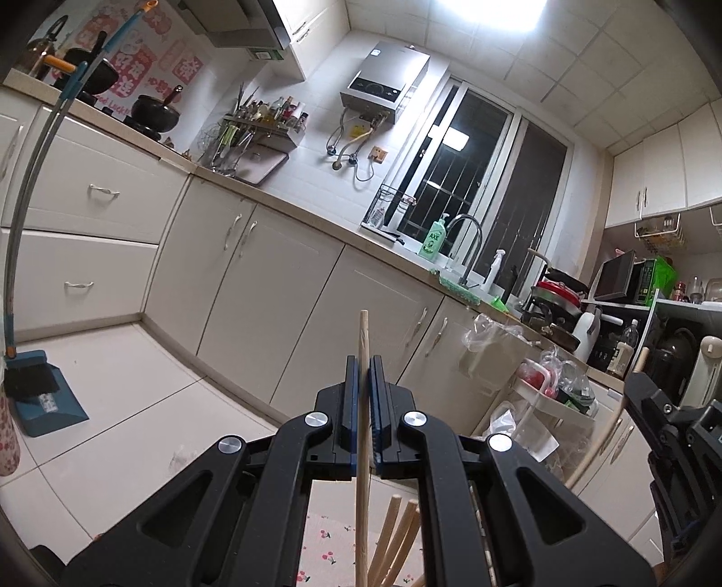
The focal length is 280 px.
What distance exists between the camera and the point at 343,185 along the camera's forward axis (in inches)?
58.20

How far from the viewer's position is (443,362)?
0.905 m

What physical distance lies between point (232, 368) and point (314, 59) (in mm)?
1907

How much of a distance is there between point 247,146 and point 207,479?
170.0 cm

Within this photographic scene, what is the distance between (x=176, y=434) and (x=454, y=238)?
167.1 cm

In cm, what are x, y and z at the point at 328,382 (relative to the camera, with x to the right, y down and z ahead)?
(-11.2, 31.8, 96.8)

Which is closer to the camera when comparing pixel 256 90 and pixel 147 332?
pixel 147 332

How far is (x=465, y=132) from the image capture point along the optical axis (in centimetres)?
155.2

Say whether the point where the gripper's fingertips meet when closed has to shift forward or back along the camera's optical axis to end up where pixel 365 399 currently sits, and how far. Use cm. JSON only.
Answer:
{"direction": "back", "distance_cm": 2.1}

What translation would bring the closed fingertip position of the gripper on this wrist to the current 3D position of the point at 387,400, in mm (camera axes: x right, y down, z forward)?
(10, 2, -40)

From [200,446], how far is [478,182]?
194.6 cm

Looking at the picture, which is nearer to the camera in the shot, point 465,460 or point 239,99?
point 465,460

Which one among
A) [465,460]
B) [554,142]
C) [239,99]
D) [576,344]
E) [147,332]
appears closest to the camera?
[465,460]

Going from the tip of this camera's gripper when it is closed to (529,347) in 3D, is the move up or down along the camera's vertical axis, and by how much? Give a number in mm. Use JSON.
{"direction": "down", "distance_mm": 135}

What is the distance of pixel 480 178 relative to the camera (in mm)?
1562

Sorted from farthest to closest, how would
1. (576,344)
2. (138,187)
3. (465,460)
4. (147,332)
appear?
1. (147,332)
2. (576,344)
3. (138,187)
4. (465,460)

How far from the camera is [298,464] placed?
6.1cm

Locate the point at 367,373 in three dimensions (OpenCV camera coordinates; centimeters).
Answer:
(0.3, 3.4, 11.8)

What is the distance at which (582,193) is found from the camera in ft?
4.515

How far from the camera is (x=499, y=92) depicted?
1.433 metres

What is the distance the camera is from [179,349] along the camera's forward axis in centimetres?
102.5

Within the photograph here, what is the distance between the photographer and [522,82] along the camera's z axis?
123.2 centimetres

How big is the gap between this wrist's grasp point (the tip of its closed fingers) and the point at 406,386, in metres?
0.865

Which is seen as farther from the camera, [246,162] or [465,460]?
[246,162]

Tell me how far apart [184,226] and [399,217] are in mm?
1155

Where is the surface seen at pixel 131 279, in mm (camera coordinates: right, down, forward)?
(-966, -62, 886)

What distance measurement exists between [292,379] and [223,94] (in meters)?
1.791
